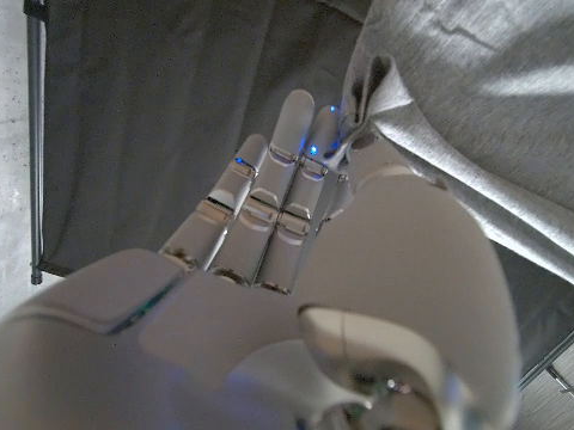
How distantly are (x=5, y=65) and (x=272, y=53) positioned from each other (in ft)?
1.785

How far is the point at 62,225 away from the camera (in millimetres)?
645

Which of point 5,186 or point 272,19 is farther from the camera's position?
point 5,186

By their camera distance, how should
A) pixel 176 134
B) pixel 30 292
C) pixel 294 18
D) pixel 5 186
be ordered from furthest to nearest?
pixel 30 292
pixel 5 186
pixel 176 134
pixel 294 18

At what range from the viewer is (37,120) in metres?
0.553

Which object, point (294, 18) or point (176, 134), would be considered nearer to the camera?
point (294, 18)

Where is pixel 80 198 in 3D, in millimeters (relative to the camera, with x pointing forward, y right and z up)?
(621, -471, 33)

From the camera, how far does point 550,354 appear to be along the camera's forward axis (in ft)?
2.795

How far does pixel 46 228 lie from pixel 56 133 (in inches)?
8.94

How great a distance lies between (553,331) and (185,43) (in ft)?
4.142

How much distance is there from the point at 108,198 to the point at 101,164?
7.4 centimetres

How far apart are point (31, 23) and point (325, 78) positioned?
0.535 metres

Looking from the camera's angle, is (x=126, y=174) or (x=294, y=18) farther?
(x=126, y=174)

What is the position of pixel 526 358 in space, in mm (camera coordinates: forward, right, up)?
(863, 811, -451)

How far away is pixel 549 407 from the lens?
1467mm

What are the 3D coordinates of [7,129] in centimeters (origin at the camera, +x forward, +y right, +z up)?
(60.6, -61.4, 17.3)

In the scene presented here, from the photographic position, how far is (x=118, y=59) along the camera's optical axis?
1.686 ft

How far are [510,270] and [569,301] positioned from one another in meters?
0.251

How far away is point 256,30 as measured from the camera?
1.625 ft

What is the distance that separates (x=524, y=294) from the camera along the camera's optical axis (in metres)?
0.762

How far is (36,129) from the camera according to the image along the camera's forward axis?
0.560 meters

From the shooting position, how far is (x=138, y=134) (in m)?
0.565

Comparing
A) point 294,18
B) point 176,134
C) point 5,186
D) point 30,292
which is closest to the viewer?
point 294,18
